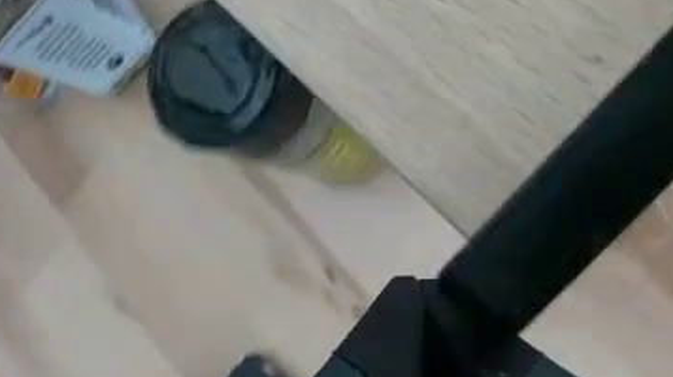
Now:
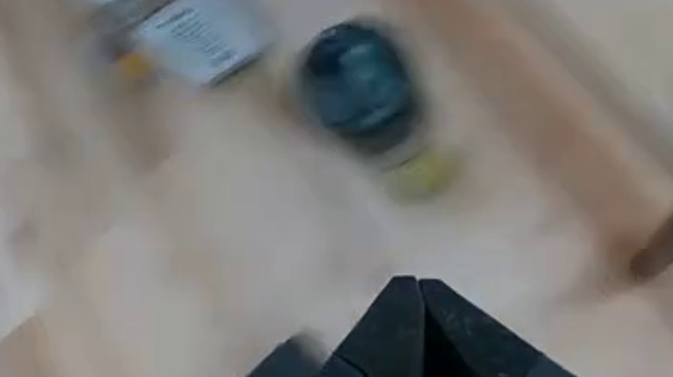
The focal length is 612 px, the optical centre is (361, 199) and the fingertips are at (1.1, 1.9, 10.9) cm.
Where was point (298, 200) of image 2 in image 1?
[225, 206]
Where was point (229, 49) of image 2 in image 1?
[115, 50]
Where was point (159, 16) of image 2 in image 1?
[16, 31]
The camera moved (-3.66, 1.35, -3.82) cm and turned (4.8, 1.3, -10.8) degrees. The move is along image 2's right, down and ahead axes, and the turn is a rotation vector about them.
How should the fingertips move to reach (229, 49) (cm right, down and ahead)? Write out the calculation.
In image 1: (115, 50)
Lens distortion: small
Without the rotation = (115, 50) rotated by (-4.8, -1.3, 10.8) degrees = (131, 58)
Parallax in x = 131 - 229 = -98 px
Pixels from centre = 131 - 361 = -230 px
Depth = (focal length * move right - pixels from centre * move ahead) / parallax = (612 * (-3.66) - (-230) * (-3.82)) / (-98) = (-2239.92 - 878.6) / (-98) = -3118.52 / (-98) = 31.8 cm
Right of the camera = (x - centre x) * depth / focal length = (229 - 361) * 31.8 / 612 = -6.9 cm
Down from the camera = (y - centre y) * depth / focal length = (49 - 199) * 31.8 / 612 = -7.8 cm
From the fingertips = (right, down, depth) - fingertips = (-6.9, -7.8, 31.8) - (1.1, 1.9, 10.9) = (-8.0, -9.7, 20.9) cm
Between the fingers? no
